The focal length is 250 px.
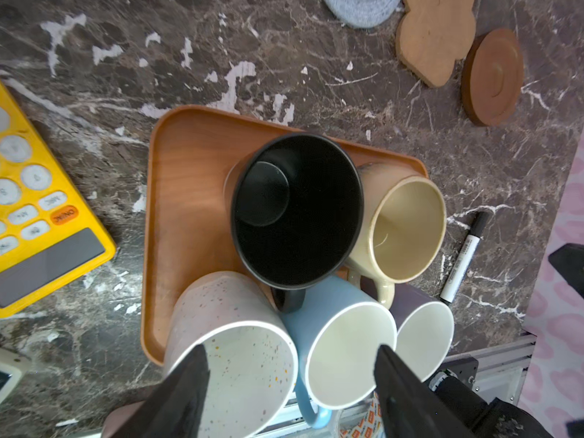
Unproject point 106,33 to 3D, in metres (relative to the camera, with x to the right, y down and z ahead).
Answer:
(-0.135, -0.126, 0.175)

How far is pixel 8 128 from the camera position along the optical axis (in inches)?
6.17

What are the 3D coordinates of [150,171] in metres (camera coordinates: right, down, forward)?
(-0.110, -0.035, 0.189)

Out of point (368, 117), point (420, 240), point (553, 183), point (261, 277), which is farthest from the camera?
point (553, 183)

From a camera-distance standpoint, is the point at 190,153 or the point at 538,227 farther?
the point at 538,227

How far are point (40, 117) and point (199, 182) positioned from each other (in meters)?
0.112

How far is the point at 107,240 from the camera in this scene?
186 millimetres

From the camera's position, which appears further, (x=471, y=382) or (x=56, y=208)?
(x=471, y=382)

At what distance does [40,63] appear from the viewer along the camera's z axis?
0.542 feet

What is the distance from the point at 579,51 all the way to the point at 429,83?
336 mm

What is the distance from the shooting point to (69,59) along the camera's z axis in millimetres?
171

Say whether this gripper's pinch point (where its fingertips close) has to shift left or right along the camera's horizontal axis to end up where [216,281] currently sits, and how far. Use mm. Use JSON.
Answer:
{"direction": "left", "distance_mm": 60}

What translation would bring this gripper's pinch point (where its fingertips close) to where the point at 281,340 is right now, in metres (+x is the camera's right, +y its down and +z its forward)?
(-0.006, 0.030, 0.079)

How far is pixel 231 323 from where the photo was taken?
0.494 feet

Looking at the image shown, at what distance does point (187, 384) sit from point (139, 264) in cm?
17.1

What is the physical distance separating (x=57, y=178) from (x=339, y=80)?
252 millimetres

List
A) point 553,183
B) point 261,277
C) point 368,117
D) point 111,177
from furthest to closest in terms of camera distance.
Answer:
point 553,183
point 368,117
point 111,177
point 261,277

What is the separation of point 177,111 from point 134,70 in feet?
0.140

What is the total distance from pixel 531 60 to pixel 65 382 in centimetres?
66.3

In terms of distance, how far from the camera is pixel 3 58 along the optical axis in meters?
0.158

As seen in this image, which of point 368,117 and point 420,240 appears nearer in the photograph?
point 420,240

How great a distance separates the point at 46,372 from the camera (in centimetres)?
20.1

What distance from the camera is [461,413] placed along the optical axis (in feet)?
1.170

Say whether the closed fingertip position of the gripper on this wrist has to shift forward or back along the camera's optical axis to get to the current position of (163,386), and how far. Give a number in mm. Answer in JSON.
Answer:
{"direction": "back", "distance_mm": 22}

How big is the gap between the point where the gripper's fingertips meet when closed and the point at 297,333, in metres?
0.092

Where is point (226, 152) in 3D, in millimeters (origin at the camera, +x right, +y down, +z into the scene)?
(-59, -56, 219)

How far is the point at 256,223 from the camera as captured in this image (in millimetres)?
235
